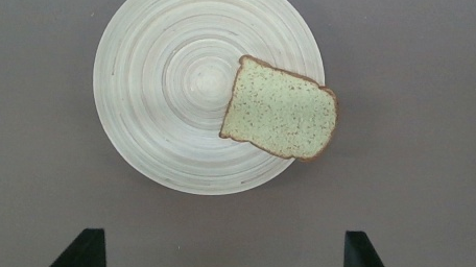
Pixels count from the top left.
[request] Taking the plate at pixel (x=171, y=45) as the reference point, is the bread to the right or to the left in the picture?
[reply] Right
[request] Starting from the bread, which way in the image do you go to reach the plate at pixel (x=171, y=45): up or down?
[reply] Up
